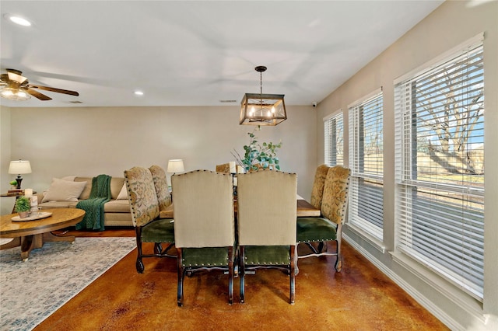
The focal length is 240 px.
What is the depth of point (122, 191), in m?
4.652
